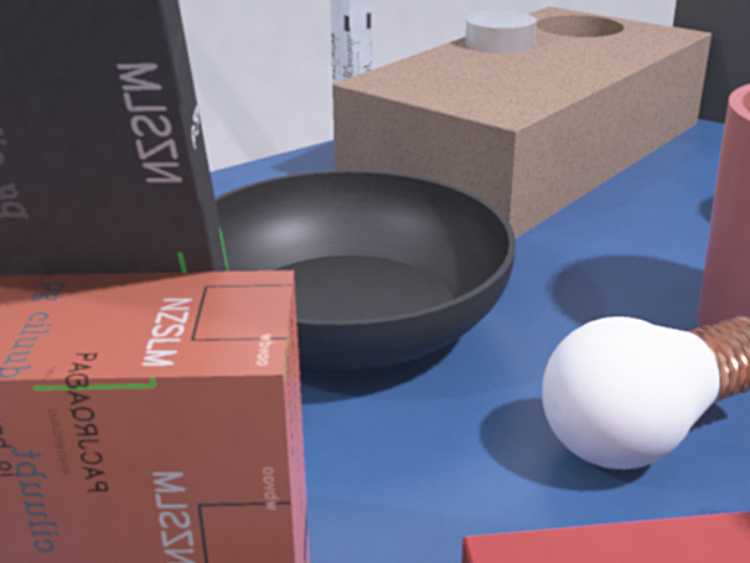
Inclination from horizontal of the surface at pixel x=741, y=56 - 90 degrees
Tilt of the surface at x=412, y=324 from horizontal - 88 degrees
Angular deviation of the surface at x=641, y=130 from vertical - 0 degrees
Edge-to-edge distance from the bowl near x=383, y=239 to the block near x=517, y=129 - 1.4 inches
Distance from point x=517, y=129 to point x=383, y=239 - 3.1 inches
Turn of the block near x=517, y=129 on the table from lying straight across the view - 50 degrees
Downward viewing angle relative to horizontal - 29 degrees
